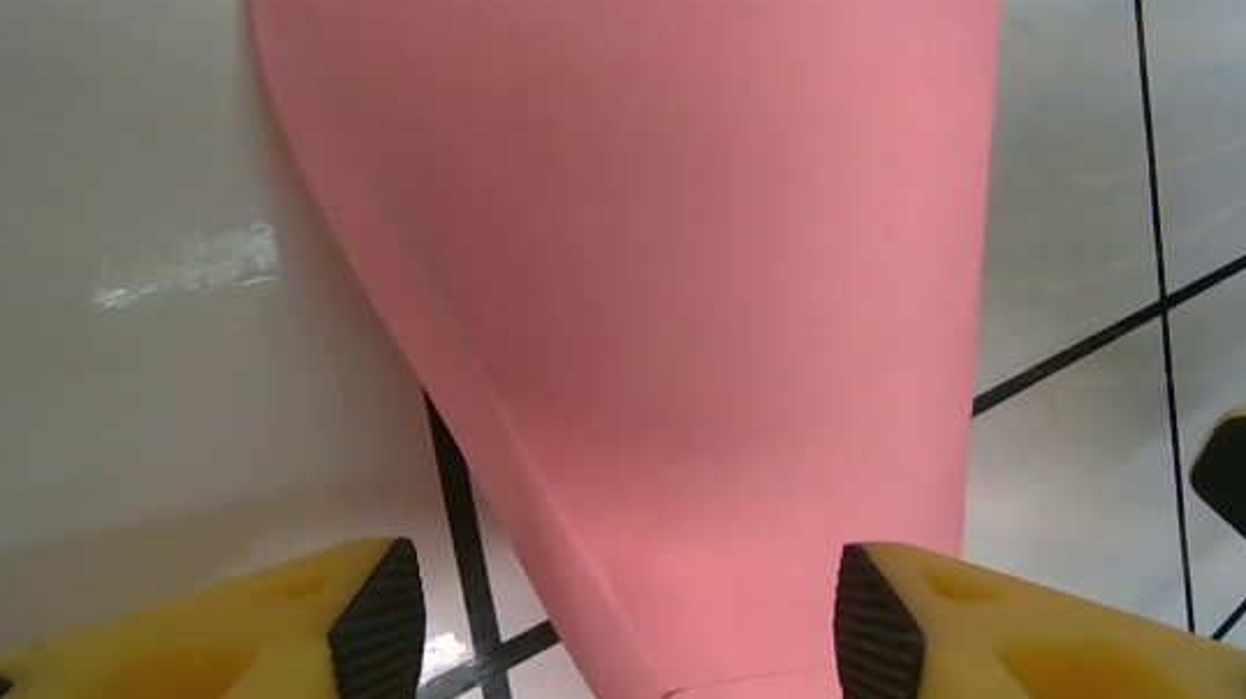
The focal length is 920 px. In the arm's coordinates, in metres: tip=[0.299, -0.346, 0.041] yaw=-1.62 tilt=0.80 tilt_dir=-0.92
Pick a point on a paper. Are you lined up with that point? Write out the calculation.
Paper: at (668, 269)
Going straight down, the gripper lands at: (467, 510)
Offset right in the picture ≈ 0.023 m
Offset up in the picture ≈ 0.032 m
Picture right, in the arm's axes = (cos(yaw), sin(yaw)) = (cos(-1.62), sin(-1.62)) = (-0.049, -0.999)
Picture up, in the arm's axes = (-sin(yaw), cos(yaw)) = (0.999, -0.049)
Move = offset right · picture right + offset up · picture up = 0.023 · (-0.049, -0.999) + 0.032 · (0.999, -0.049) = (0.031, -0.025) m
Goal = tip + move = (0.299, -0.346) + (0.031, -0.025) = (0.330, -0.371) m
Length of the move = √(0.031² + (-0.025)²) = 0.040 m
Lined up (within 0.02 m)? 0.040 ≥ 0.02, so no
